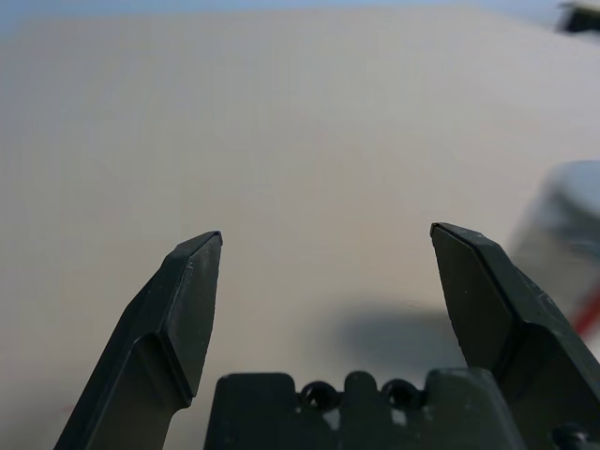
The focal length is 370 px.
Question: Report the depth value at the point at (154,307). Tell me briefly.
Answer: 82 mm.

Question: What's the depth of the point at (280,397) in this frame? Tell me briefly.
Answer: Its depth is about 60 mm.

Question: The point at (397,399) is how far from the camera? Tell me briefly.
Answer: 61 mm from the camera.

